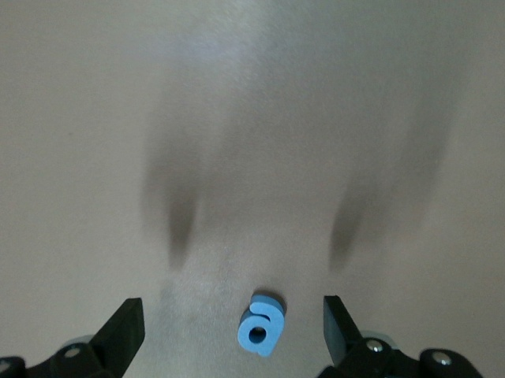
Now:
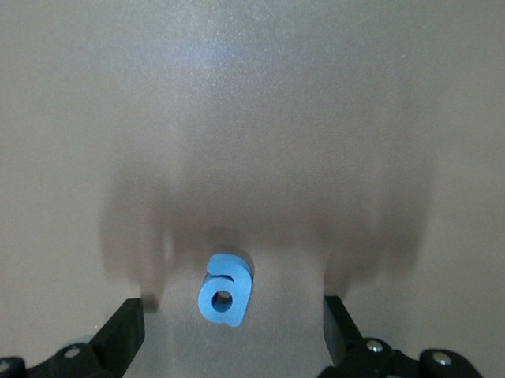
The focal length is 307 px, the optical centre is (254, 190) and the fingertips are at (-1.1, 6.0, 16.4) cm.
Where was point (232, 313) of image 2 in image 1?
[264, 346]
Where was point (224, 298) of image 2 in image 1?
[259, 331]
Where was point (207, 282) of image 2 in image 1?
[247, 318]
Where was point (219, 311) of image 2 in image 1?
[253, 342]
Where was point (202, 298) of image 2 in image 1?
[241, 331]
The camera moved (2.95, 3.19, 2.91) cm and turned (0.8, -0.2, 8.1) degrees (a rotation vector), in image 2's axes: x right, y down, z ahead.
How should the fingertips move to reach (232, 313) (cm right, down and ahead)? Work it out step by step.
Match in image 1: (264, 346)
Lens distortion: small
Without the rotation = (264, 346) rotated by (-0.8, 0.2, -8.1) degrees = (287, 348)
Shift in x = 287 - 232 = 55 px
Pixels from centre = 287 - 254 = 33 px
Depth = (focal length * move right - pixels from centre * move ahead) / shift = (307 * 2.95 - 33 * 2.91) / 55 = (905.65 - 96.03) / 55 = 809.62 / 55 = 14.7 cm
Right of the camera = (x - centre x) * depth / focal length = (232 - 254) * 14.7 / 307 = -1.1 cm
Down from the camera = (y - centre y) * depth / focal length = (313 - 190) * 14.7 / 307 = 5.9 cm
From the fingertips = (right, down, depth) - fingertips = (-1.1, 5.9, 14.7) - (-1.1, 6.0, 16.4) = (0.0, -0.1, -1.7) cm
Is that point where the fingertips would close? yes
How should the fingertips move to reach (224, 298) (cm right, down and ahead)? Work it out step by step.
Match in image 1: (259, 331)
Lens distortion: small
Without the rotation = (259, 331) rotated by (-0.8, 0.2, -8.1) degrees = (280, 334)
Shift in x = 280 - 224 = 56 px
Pixels from centre = 280 - 254 = 26 px
Depth = (focal length * move right - pixels from centre * move ahead) / shift = (307 * 2.95 - 26 * 2.91) / 56 = (905.65 - 75.66) / 56 = 829.99 / 56 = 14.8 cm
Right of the camera = (x - centre x) * depth / focal length = (224 - 254) * 14.8 / 307 = -1.4 cm
Down from the camera = (y - centre y) * depth / focal length = (298 - 190) * 14.8 / 307 = 5.2 cm
From the fingertips = (right, down, depth) - fingertips = (-1.4, 5.2, 14.8) - (-1.1, 6.0, 16.4) = (-0.3, -0.8, -1.6) cm
Is that point where the fingertips would close? yes
